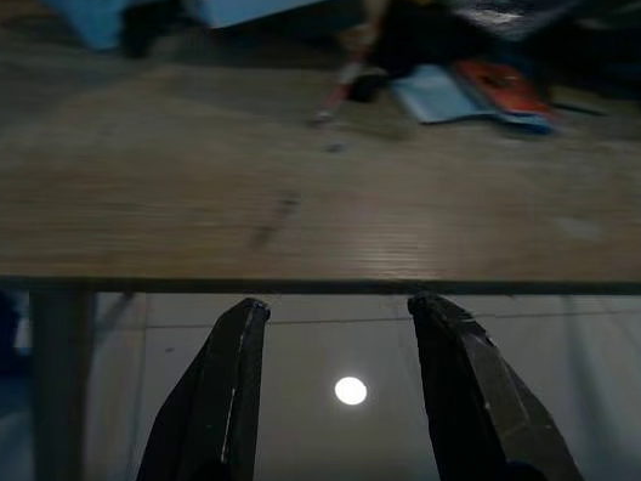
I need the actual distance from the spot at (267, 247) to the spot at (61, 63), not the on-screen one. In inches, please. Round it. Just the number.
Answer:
9
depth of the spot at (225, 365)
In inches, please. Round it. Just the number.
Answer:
3
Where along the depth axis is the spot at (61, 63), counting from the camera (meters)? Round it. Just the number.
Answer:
0.34
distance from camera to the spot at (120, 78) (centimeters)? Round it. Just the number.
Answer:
33
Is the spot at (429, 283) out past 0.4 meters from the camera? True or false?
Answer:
False
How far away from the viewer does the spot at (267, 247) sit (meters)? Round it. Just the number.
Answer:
0.22
